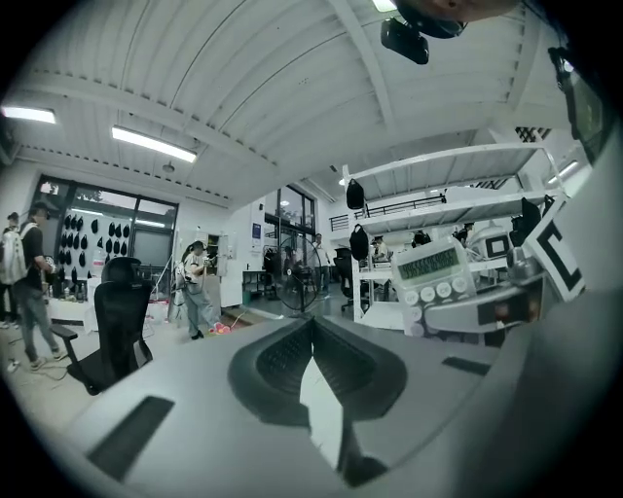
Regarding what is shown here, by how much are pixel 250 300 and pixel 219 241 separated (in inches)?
64.37

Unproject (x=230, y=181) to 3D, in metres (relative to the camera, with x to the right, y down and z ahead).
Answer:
(-1.698, -1.359, 2.694)

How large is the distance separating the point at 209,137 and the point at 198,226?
1.852 m

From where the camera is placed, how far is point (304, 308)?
1.471 metres

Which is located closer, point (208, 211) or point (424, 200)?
point (208, 211)

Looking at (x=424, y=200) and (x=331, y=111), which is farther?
(x=424, y=200)

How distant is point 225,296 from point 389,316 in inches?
122.25

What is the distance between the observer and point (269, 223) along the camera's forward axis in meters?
4.992

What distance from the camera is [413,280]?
0.168 metres

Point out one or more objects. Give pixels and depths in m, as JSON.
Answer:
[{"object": "calculator", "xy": [432, 272], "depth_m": 0.151}]

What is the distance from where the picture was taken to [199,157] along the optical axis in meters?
1.837

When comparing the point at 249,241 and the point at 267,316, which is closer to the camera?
the point at 267,316

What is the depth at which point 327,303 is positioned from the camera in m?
2.992

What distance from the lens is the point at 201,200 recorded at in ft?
9.539

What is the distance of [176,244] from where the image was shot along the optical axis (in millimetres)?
2146

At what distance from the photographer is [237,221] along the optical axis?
3.669 metres

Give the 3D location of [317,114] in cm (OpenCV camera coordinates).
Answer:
(7.9, -161.9, 143.2)

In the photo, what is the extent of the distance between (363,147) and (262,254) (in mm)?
3690
